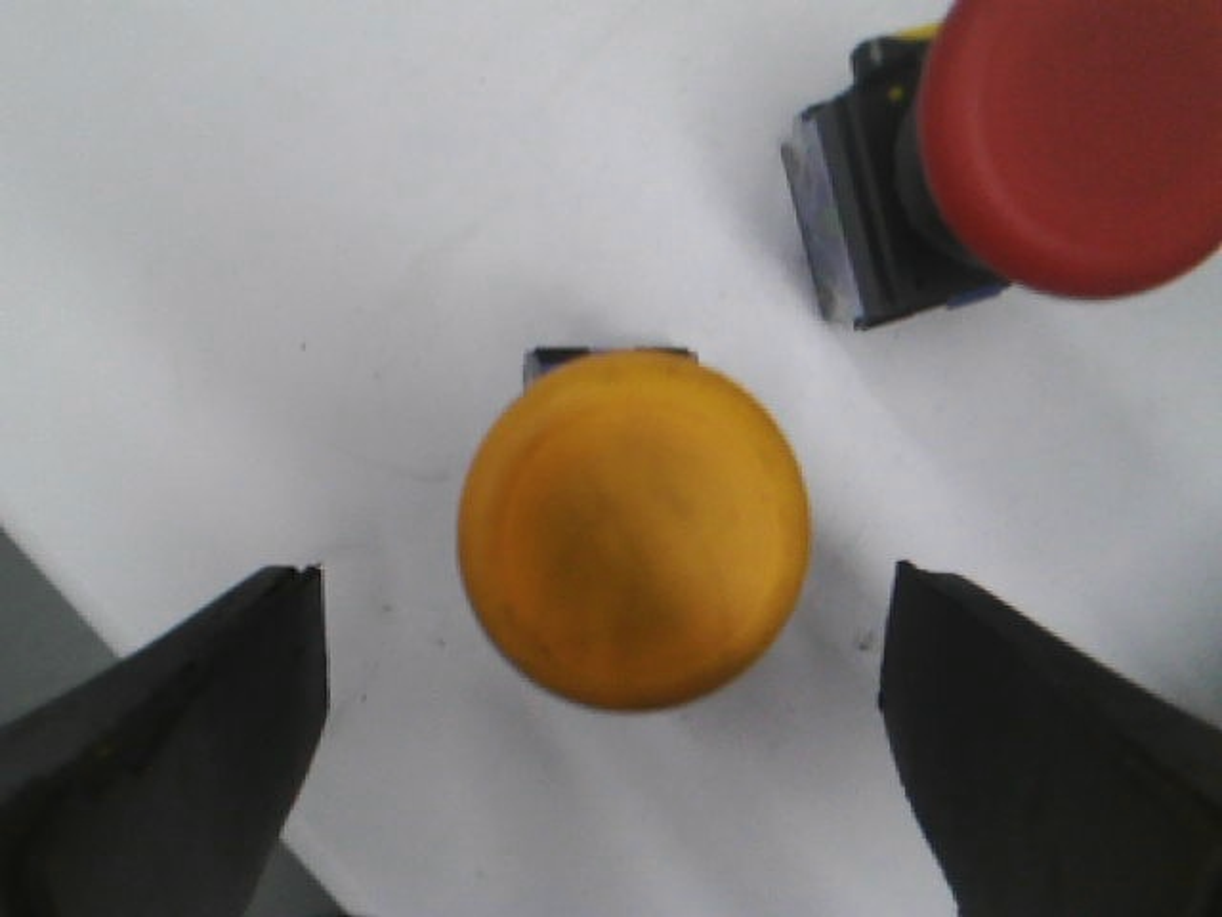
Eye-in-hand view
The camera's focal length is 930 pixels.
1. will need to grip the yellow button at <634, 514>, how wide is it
0.038 m
